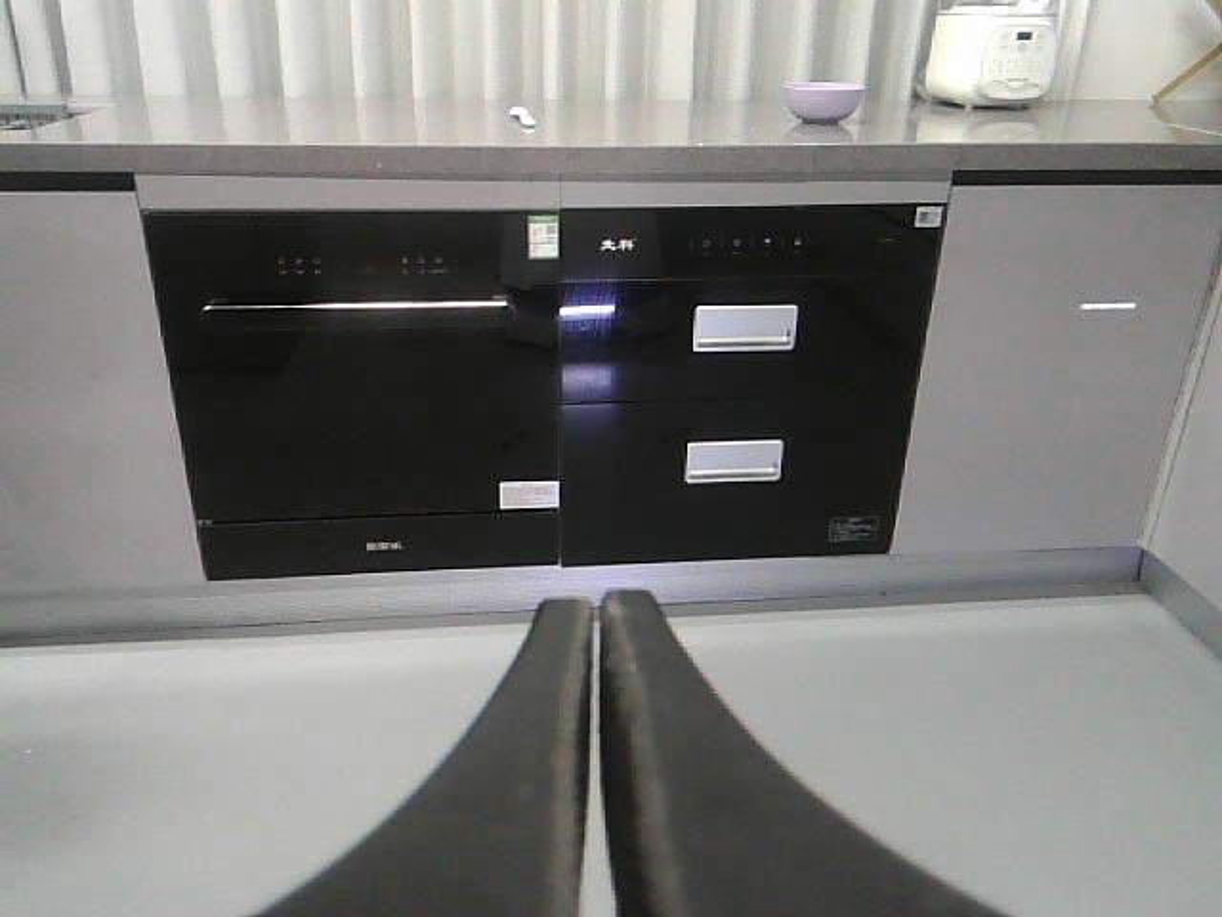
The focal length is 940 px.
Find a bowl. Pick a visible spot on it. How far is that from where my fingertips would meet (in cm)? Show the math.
Where the fingertips would meet: at (591, 655), depth: about 12.0 cm
Bowl: at (821, 104), depth: about 152.6 cm
Forward = object depth - fingertip depth = 152.6 - 12.0 = 140.6 cm
Right of the fingertips: about 37.3 cm
Down from the fingertips: about -53.7 cm
Straight-line distance = sqrt(forward^2 + right^2 + down^2) = sqrt(140.6^2 + 37.3^2 + (-53.7)^2) = 155.1 cm
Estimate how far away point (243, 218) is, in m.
1.32
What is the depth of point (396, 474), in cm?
151.2
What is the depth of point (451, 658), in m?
1.55
